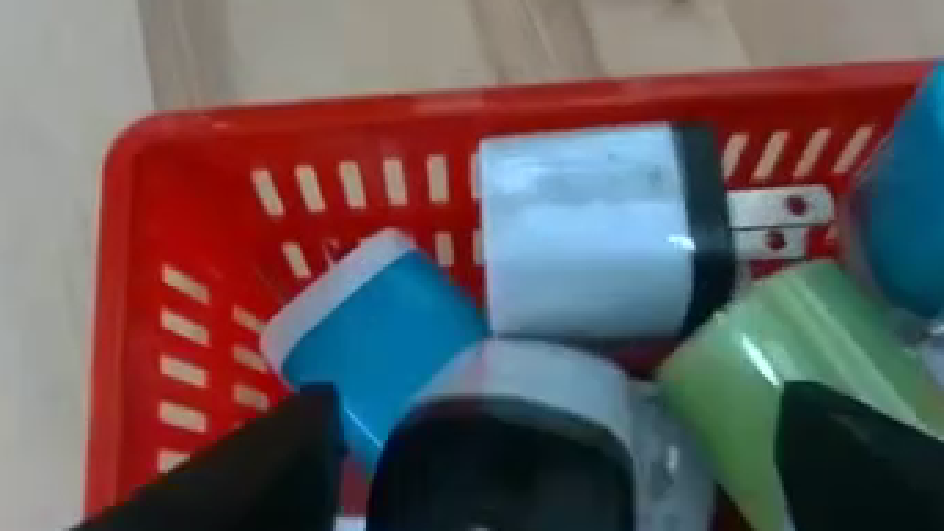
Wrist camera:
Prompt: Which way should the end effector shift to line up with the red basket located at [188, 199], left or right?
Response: Left.

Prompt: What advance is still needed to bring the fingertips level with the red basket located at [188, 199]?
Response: Approximately 32 mm.

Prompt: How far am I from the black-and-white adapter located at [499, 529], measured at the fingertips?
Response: Approximately 22 mm.

